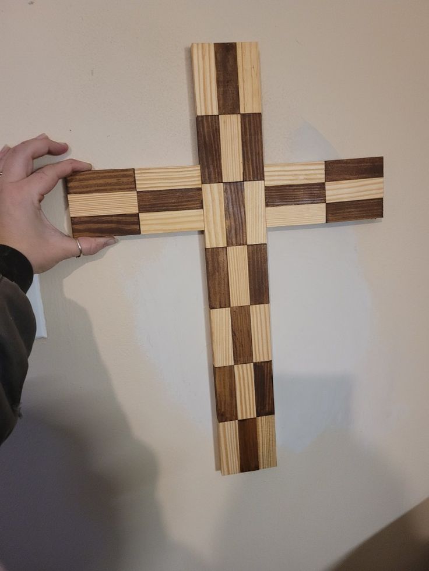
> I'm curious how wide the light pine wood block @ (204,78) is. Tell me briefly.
Side to side, the width of the light pine wood block @ (204,78) is about 2.4 centimetres.
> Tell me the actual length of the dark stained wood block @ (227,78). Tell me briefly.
The overall length of the dark stained wood block @ (227,78) works out to 7.7 centimetres.
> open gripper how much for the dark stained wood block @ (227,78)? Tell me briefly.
The estimated width of the dark stained wood block @ (227,78) is 2.4 centimetres.
